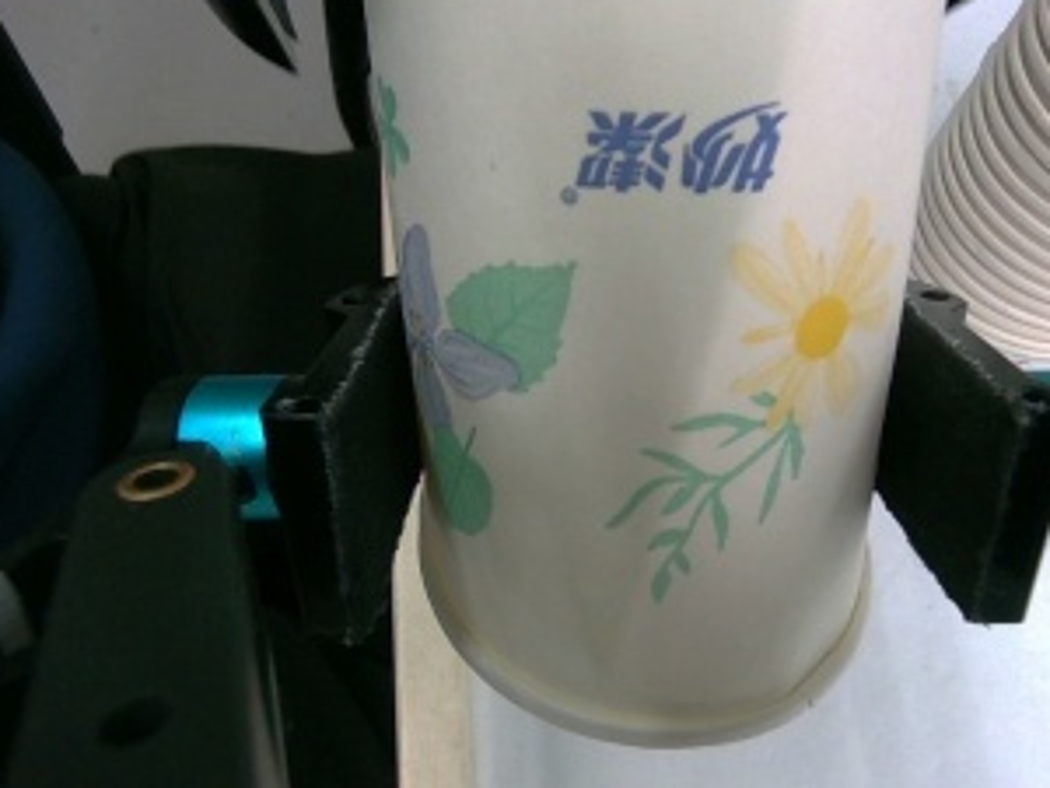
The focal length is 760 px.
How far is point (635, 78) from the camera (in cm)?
6.2
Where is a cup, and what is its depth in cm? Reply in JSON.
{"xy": [652, 110], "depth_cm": 6.3}
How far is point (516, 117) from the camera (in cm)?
6.5
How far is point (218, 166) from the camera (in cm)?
35.2
